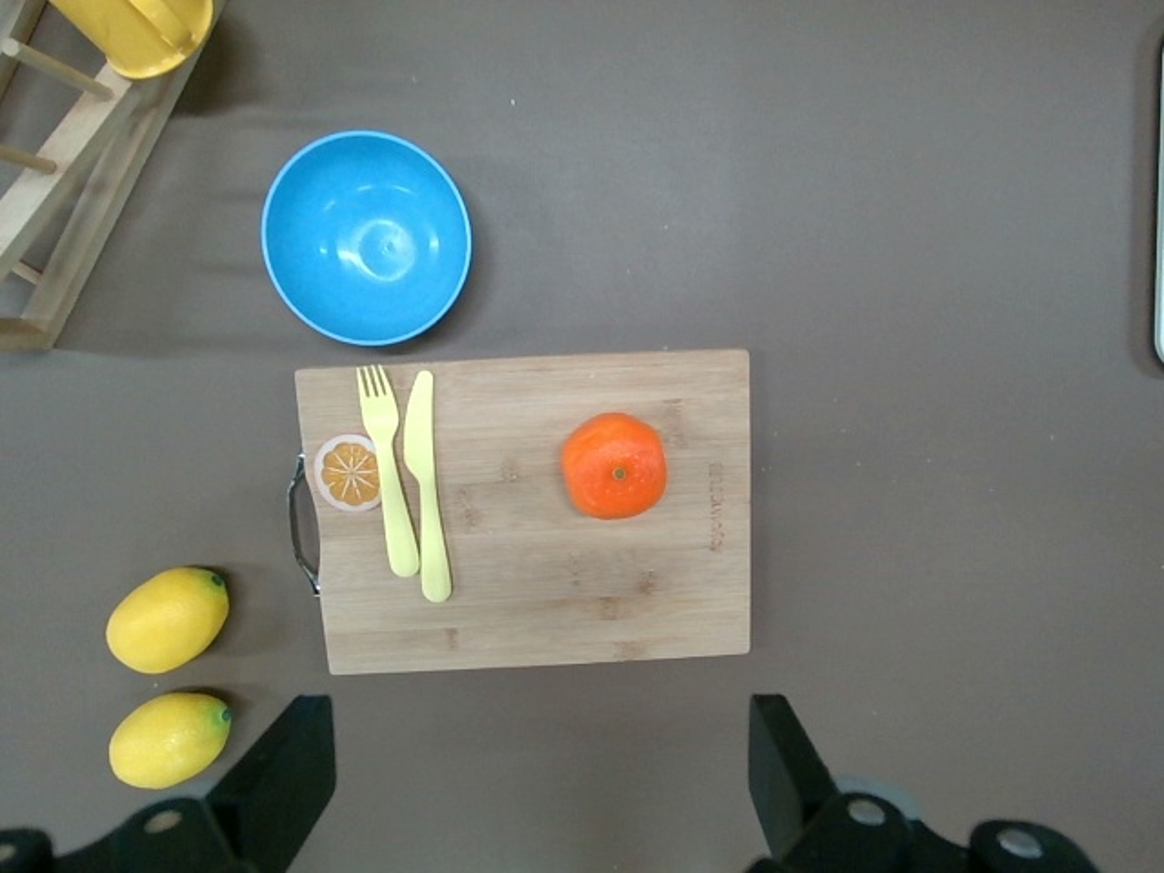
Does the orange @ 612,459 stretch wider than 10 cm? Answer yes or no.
no
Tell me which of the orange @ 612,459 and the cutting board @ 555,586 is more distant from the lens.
the cutting board
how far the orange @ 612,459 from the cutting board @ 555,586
13.1 cm
